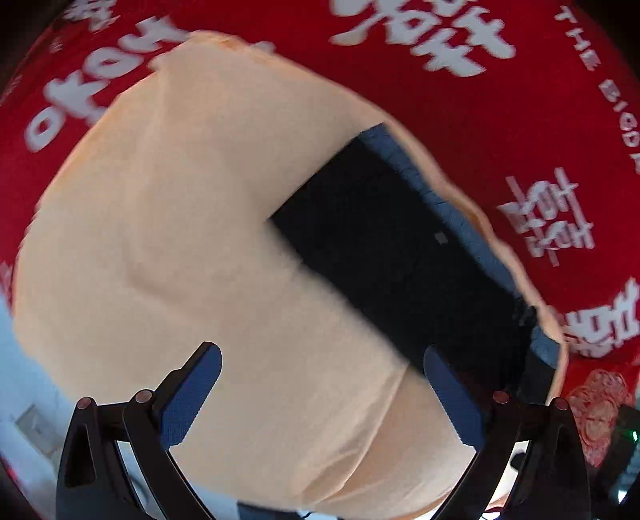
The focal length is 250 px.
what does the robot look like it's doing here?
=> it seems to be handling or folding a dark piece of fabric on a soft peach surface.
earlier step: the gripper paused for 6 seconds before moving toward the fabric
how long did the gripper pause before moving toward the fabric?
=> it paused for 6 seconds.
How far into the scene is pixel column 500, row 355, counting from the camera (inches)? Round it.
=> ~10 inches
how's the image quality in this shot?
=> it's a bit soft and grainy, but the main things are still easy to make out.
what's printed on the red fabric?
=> white characters and lettering
